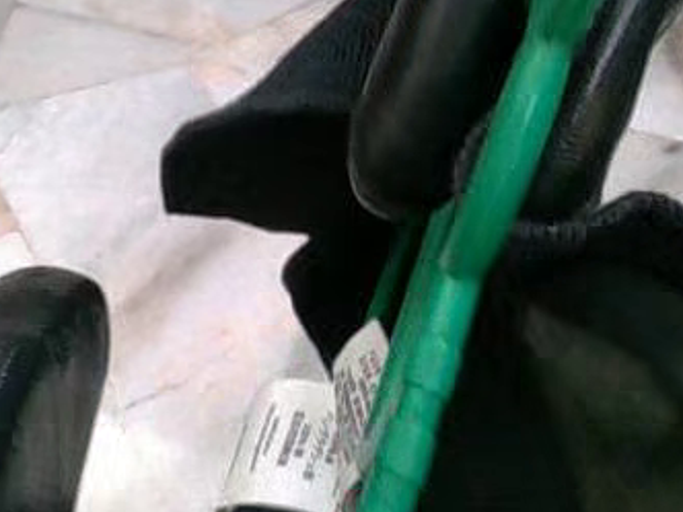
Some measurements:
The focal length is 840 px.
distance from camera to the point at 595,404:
8.2 cm.
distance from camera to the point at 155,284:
102.8 cm.
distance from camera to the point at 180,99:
119.5 cm.
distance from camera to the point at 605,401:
8.1 cm.
